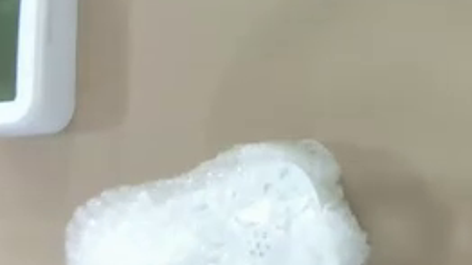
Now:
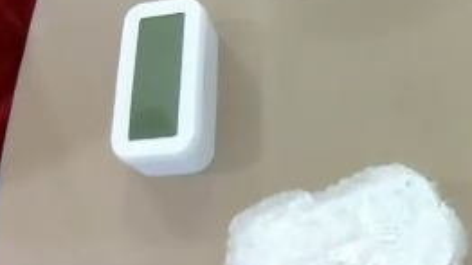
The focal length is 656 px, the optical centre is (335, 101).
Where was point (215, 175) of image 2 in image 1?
[75, 136]
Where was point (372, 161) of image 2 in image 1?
[256, 126]
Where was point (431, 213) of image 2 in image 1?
[310, 217]
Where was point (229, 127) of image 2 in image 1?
[92, 71]
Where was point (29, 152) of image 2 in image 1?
out of view
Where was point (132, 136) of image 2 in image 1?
out of view
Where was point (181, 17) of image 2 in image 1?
out of view
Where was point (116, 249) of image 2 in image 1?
out of view
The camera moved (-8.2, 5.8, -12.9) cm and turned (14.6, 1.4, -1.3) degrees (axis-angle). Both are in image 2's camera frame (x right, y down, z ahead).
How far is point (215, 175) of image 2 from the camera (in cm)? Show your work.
Same point in image 1: (75, 136)
Lens distortion: too large to triangulate
Depth ≈ 50.3 cm
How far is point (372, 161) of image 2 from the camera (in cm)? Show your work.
Same point in image 1: (256, 126)
Lens distortion: small
With the camera's turn undone = (256, 126) rotated by (-14.6, -1.4, 1.3) degrees = (233, 297)
Shift in x = 233 − 372 = -139 px
Pixels from centre = 233 − 335 = -102 px
Depth = (focal length × move right − pixels from centre × move ahead) ÷ shift = (656 × (-8.2) − (-102) × (-12.9)) ÷ (-139) = (-5379.2 − 1315.8) ÷ (-139) = -6695 ÷ (-139) = 48.2 cm
